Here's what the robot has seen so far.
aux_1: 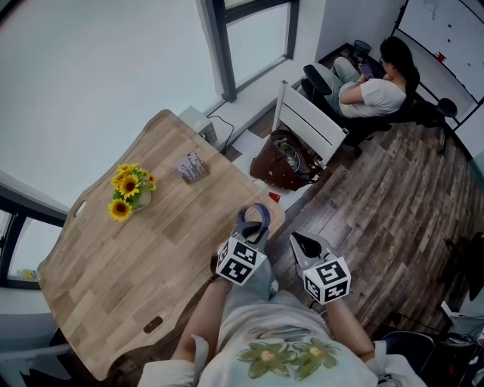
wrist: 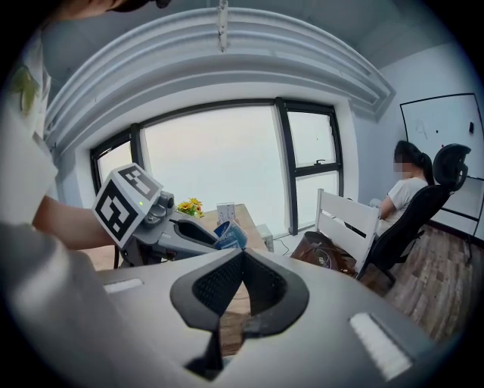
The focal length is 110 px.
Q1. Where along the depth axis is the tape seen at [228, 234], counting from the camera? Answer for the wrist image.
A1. ~0.6 feet

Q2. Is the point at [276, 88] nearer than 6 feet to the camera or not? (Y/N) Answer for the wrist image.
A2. Y

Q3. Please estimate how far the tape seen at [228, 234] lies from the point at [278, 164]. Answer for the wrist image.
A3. ~4.1 feet

